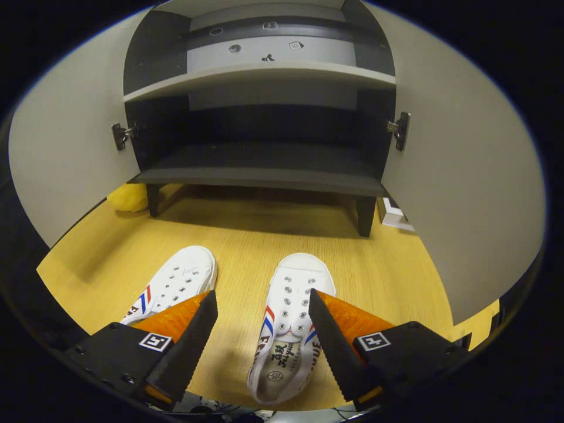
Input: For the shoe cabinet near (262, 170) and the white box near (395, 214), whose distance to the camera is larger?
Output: the white box
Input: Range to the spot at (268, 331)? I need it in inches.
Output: 5.8 inches
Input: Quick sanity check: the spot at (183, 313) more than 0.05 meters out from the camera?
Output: yep
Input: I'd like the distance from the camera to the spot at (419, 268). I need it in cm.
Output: 26.6 centimeters
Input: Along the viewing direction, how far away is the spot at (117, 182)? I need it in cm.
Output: 22.7 centimeters
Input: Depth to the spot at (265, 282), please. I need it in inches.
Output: 9.7 inches
